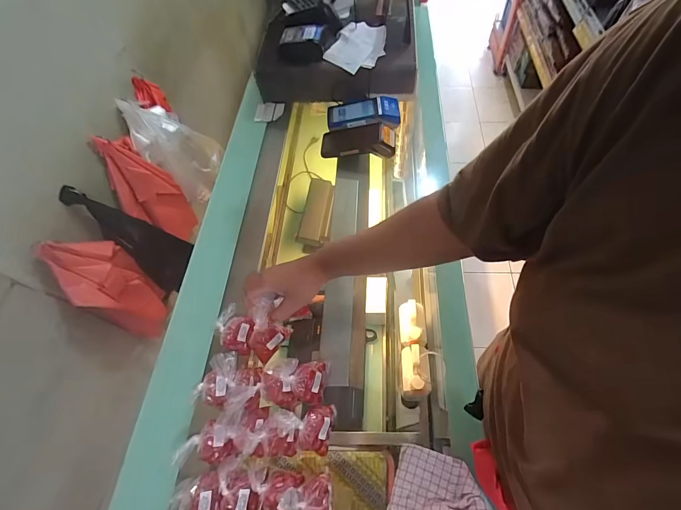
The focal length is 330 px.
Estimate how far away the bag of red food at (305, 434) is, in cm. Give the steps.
Endpoints: (276, 429), (332, 429)
Physical size: about 9.0 cm
Size in pixels = 332 - 276 = 56 px
Distance from the camera = focal length * physical size / size in pixels = 330 * 9.0 / 56 = 53.0 cm
